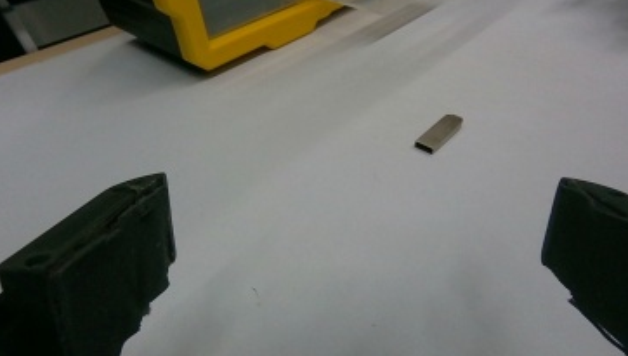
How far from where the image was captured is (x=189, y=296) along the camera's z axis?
0.161 m

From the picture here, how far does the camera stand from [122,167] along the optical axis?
0.229 m

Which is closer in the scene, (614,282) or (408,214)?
(614,282)

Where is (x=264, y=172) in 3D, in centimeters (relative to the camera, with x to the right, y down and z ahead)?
(-2.8, -0.3, 21.5)

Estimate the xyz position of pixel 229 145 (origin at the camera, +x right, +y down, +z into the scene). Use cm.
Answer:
(-5.2, -2.1, 23.7)

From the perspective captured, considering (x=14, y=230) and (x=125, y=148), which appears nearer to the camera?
(x=14, y=230)

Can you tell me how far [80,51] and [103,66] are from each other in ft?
0.183

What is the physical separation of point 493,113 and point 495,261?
11.6 centimetres

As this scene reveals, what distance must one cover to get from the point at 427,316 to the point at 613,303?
8.0cm

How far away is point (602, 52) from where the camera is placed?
11.19 inches

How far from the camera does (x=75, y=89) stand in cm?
30.8

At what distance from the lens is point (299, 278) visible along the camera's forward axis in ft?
0.533

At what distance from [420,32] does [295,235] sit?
249 mm

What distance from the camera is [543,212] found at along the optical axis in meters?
0.177

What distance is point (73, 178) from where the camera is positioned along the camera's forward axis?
22.5cm

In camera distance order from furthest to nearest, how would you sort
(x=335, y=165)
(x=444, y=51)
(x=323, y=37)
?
(x=323, y=37)
(x=444, y=51)
(x=335, y=165)

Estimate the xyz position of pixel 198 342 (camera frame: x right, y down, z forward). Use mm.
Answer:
(-44, 63, 145)

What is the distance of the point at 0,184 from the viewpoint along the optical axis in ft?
0.743

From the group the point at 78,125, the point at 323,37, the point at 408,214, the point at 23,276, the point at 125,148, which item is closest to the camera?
the point at 23,276

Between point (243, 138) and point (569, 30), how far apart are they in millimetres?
297

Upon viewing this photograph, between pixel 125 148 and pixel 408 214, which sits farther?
pixel 125 148

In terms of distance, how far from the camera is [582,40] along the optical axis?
0.303 m

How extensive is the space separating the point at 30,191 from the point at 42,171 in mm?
18
